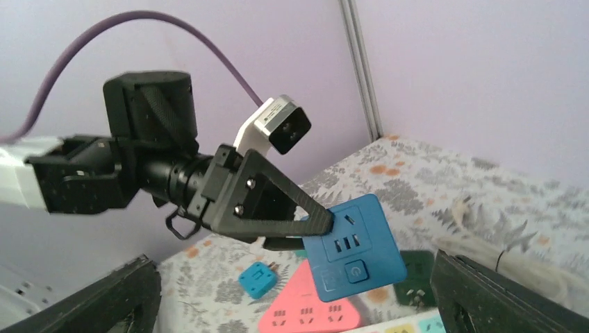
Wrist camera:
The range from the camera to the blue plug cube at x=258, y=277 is 21.2 in.
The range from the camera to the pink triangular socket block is 17.0 in.
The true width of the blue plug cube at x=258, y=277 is 2.2 in.
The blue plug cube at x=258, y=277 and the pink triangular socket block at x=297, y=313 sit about 5.0 in from each other.
